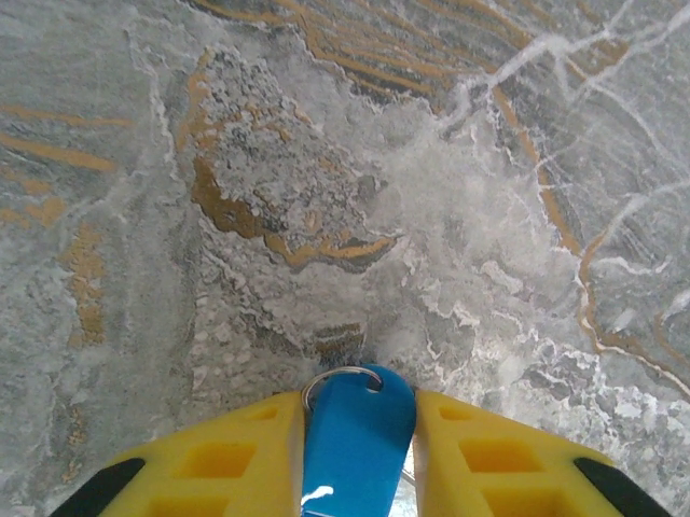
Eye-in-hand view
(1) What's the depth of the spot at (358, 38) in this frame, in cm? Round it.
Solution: Roughly 9 centimetres from the viewpoint.
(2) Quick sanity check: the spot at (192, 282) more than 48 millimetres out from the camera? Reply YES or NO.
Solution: YES
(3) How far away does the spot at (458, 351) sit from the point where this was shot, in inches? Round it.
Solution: I'd estimate 4 inches.
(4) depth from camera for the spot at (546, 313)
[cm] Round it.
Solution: 11 centimetres or so.
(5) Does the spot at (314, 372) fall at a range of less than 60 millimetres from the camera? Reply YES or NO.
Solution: NO
